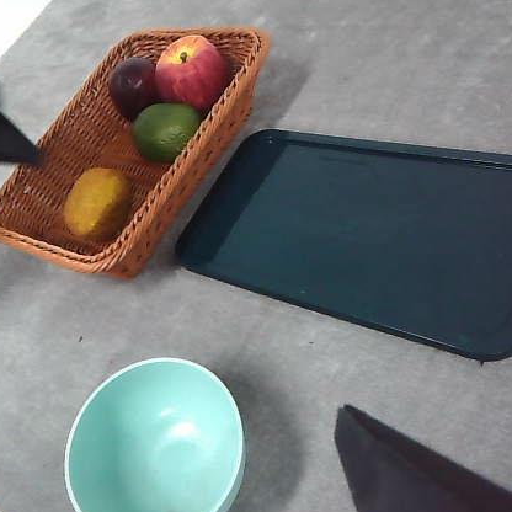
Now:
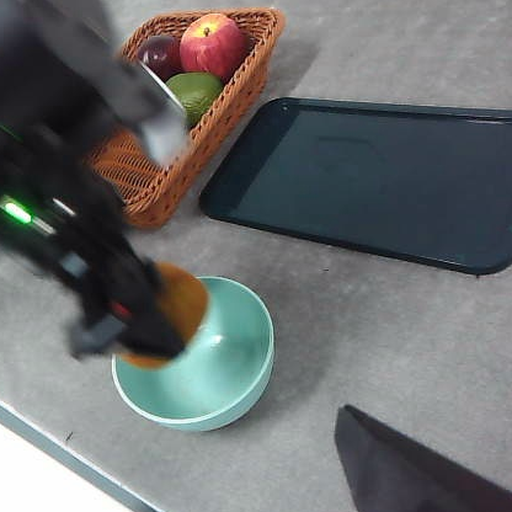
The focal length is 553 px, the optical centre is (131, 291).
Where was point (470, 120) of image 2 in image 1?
[478, 165]
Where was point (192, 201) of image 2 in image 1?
[168, 248]
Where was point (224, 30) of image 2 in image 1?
[202, 55]
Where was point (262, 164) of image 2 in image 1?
[244, 208]
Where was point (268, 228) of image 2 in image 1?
[248, 287]
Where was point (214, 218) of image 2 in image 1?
[191, 270]
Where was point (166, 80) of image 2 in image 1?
[140, 111]
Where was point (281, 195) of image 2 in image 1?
[263, 247]
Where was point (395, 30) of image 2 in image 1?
[395, 50]
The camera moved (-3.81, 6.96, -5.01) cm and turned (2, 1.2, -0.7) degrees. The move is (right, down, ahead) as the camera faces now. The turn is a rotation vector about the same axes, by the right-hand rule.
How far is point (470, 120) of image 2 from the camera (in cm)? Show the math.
In image 1: (478, 165)
Lens distortion: small
With the camera's turn undone = (478, 165) rotated by (-2, -1.2, 0.7) degrees = (461, 191)
Shift in y = 191 - 120 = 71 px
Pixels from centre = 191 - 291 = -100 px
Depth = (focal length × move down - pixels from centre × move ahead) / shift = (553 × 6.96 - (-100) × (-5.01)) / 71 = (3848.88 - 501) / 71 = 3347.88 / 71 = 47.2 cm
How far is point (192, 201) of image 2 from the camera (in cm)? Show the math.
In image 1: (168, 248)
Lens distortion: small
With the camera's turn undone = (168, 248) rotated by (-2, -1.2, 0.7) degrees = (157, 268)
Shift in y = 268 - 201 = 67 px
Pixels from centre = 268 - 291 = -23 px
Depth = (focal length × move down - pixels from centre × move ahead) / shift = (553 × 6.96 - (-23) × (-5.01)) / 67 = (3848.88 - 115.23) / 67 = 3733.65 / 67 = 55.7 cm
